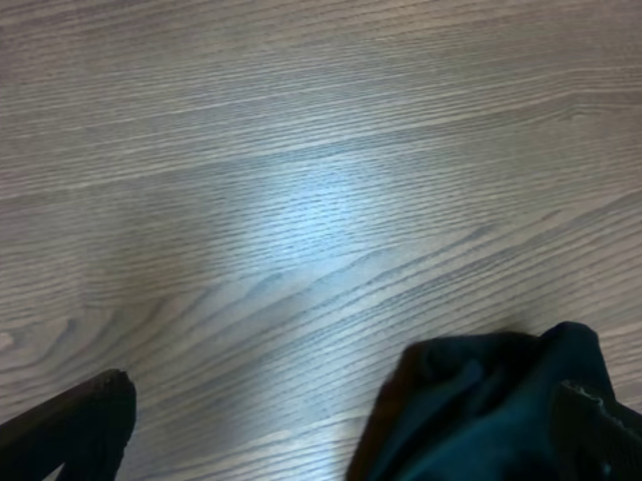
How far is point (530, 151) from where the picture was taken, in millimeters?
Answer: Depth: 379 mm.
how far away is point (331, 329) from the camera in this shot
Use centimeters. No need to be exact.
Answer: Roughly 34 cm.
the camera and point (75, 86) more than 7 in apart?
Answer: Yep.
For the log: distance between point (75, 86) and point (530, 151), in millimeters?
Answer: I get 370 mm.
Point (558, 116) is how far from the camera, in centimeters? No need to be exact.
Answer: Approximately 39 cm.
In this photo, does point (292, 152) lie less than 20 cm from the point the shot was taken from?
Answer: Nope.
